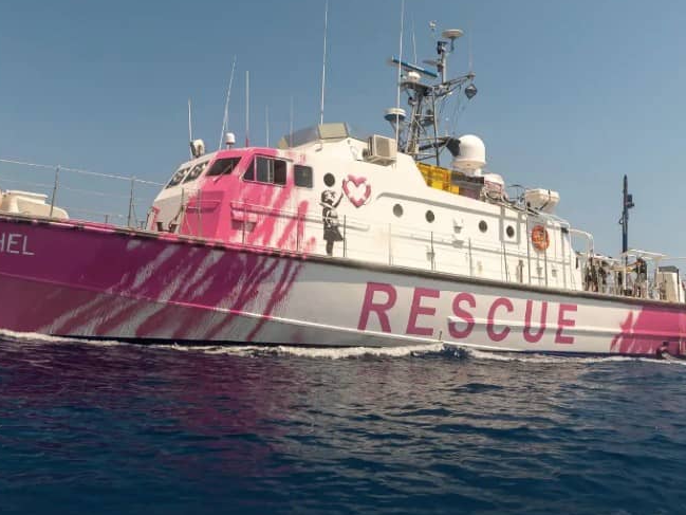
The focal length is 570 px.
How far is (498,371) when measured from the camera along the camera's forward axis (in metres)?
11.3

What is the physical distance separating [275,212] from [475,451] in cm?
735

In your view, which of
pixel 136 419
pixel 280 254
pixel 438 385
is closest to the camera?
pixel 136 419

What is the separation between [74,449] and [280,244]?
7850 millimetres

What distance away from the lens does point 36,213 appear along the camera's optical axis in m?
9.49

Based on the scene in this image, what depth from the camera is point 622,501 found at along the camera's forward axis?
4493 millimetres

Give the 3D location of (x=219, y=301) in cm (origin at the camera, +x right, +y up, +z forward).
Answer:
(-236, -84, 1068)

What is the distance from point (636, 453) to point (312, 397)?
3215 mm

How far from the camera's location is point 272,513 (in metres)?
3.43

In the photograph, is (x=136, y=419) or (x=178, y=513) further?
(x=136, y=419)

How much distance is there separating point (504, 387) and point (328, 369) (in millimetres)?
2626

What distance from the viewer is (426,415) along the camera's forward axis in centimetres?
682

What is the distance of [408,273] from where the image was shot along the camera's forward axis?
505 inches

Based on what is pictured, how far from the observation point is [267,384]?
7719 mm

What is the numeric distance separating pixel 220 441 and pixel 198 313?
592 cm

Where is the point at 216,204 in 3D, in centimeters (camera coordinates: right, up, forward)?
(-259, 107, 1139)

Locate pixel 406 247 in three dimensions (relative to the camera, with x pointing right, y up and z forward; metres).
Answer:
(1.33, 0.23, 13.59)

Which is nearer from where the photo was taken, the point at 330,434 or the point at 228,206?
the point at 330,434

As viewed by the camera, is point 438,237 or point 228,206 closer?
point 228,206

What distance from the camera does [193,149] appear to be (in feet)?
44.3

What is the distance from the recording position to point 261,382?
25.6ft

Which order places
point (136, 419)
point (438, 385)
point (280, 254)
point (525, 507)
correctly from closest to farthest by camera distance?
point (525, 507), point (136, 419), point (438, 385), point (280, 254)

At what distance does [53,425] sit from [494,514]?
352 cm
